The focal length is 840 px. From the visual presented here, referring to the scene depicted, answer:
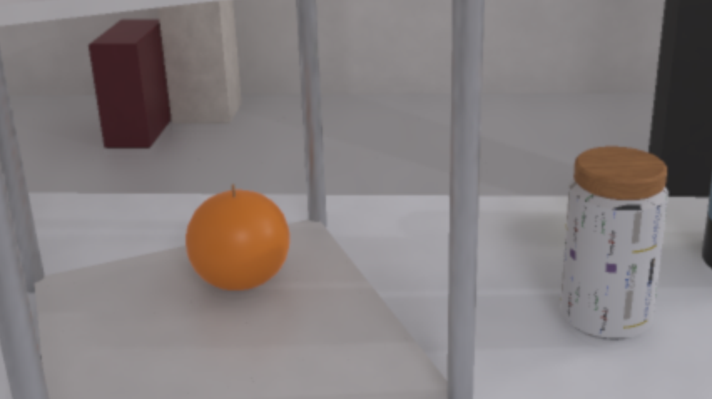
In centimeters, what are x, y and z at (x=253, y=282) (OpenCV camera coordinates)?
(-7.8, 6.2, 64.4)

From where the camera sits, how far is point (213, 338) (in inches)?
24.12

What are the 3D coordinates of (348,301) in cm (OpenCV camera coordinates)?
(-0.6, 7.7, 64.9)

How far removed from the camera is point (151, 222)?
31.15 inches

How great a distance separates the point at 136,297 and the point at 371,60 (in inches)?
93.21

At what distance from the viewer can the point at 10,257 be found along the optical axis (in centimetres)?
39.1

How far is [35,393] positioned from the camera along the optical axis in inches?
16.67

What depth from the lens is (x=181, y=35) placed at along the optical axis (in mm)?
2655

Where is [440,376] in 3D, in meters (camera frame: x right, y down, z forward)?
(0.055, 0.116, 0.567)

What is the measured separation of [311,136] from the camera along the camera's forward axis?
0.727 meters

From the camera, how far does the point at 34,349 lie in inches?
16.38

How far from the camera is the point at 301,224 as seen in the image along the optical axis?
761mm

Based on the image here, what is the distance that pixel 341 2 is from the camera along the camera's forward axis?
2863 millimetres
